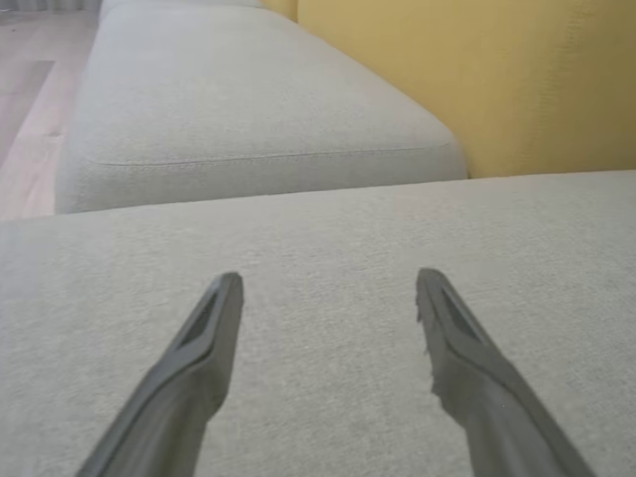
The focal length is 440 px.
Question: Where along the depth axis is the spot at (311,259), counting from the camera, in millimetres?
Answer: 300mm or so.

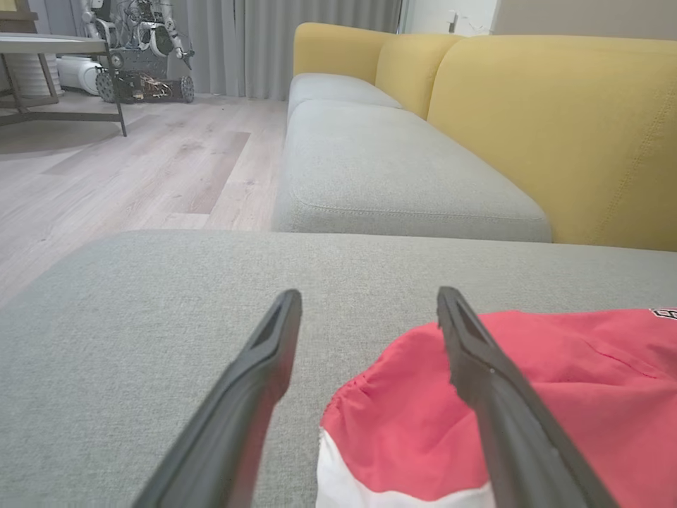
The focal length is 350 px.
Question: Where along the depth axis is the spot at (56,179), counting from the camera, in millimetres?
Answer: 1430mm or so.

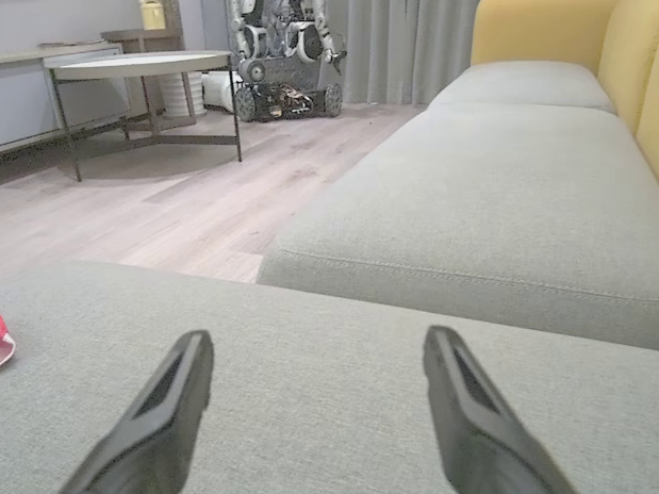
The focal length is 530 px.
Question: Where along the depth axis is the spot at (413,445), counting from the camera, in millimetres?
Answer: 303mm or so.

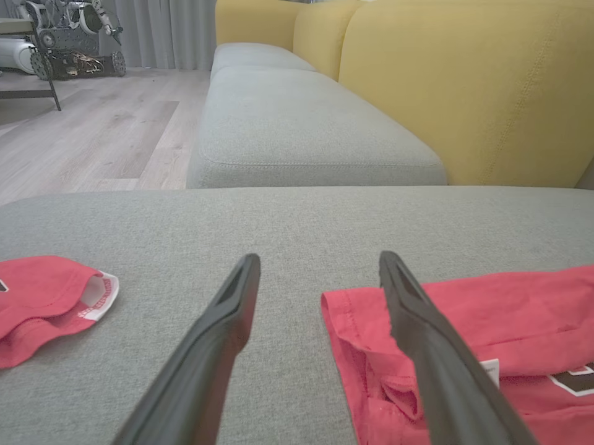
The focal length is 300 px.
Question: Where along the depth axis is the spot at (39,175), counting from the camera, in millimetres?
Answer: 1184mm or so.

